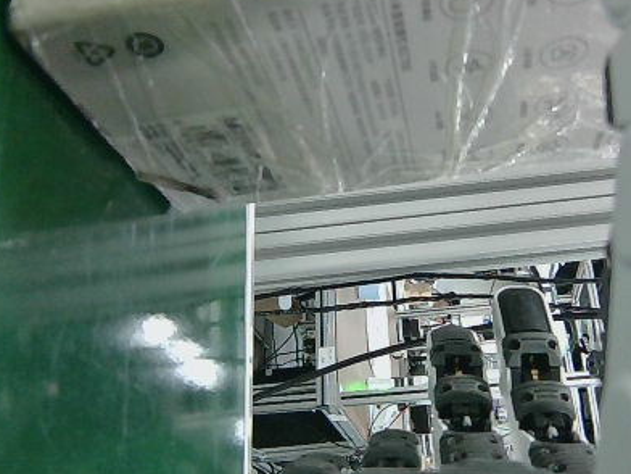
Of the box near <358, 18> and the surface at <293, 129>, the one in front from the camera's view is the box near <358, 18>.
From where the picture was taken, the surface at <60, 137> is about 7 inches away.
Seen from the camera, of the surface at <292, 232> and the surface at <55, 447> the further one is the surface at <292, 232>.
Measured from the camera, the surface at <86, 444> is 7 inches away.
